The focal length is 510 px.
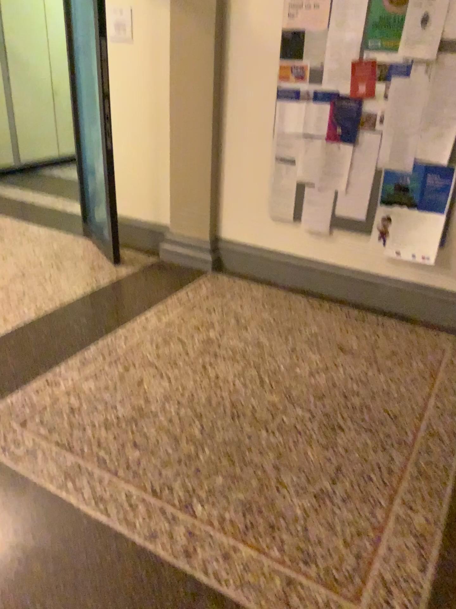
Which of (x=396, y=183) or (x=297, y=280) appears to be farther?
(x=297, y=280)

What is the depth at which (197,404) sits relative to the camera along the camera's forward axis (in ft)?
8.21

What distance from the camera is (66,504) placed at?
1904mm

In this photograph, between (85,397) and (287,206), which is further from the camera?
(287,206)

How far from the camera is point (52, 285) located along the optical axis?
371 centimetres

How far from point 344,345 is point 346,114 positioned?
1.41m

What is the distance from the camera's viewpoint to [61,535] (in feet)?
5.84

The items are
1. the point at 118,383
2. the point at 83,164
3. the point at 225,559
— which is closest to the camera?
the point at 225,559

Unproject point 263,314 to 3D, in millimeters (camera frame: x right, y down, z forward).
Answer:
(246, 109, 3408)

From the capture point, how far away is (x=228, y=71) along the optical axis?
3416mm

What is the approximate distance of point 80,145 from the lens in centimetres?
432

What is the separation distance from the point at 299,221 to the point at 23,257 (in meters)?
2.30

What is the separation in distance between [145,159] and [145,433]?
2442 mm

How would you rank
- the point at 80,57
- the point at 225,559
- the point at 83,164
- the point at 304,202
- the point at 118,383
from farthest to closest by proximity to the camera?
1. the point at 83,164
2. the point at 80,57
3. the point at 304,202
4. the point at 118,383
5. the point at 225,559

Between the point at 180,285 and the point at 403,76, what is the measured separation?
2.00 m

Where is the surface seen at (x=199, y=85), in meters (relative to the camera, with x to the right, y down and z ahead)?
(-0.19, -1.45, 3.47)

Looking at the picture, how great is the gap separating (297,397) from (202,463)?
2.22ft

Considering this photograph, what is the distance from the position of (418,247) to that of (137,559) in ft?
7.78

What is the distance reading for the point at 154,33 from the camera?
141 inches

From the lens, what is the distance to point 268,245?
3.70 metres

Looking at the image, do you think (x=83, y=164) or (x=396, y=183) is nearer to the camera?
(x=396, y=183)

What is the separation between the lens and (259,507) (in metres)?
1.93

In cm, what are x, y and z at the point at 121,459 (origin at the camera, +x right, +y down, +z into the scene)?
(-45, 68, 213)
